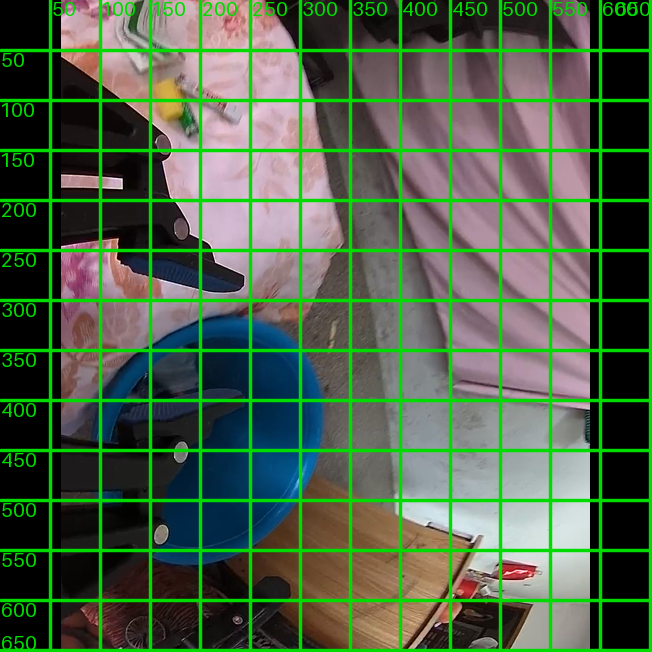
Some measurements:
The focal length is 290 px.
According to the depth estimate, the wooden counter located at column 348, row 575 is 18 in from the camera.
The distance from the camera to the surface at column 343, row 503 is 26 in.
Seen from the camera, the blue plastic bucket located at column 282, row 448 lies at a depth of 13 in.
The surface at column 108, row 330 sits 5 in from the camera.
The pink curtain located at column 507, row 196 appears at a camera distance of 25 in.
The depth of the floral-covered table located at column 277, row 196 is 8 in.
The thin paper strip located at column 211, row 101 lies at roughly 6 in from the camera.
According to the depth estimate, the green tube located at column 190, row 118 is 6 in from the camera.
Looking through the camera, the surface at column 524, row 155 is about 21 in away.
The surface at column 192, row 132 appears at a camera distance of 6 in.
